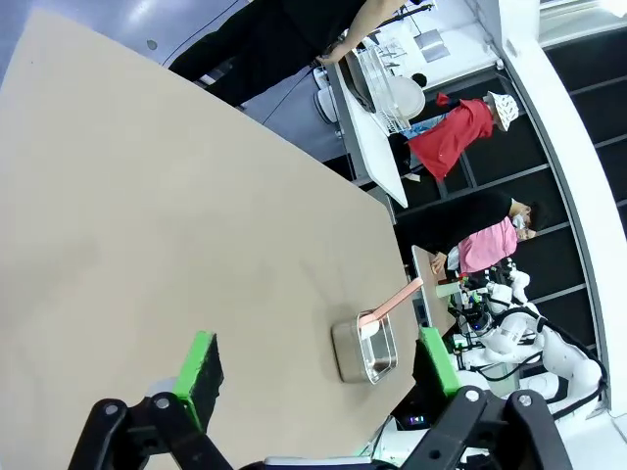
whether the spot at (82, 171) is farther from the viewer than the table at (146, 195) no
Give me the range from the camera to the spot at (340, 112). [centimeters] 132.6
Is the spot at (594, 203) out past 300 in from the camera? no
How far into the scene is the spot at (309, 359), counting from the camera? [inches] 20.1
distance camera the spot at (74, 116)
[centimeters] 27.3
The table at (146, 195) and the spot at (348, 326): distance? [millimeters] 383
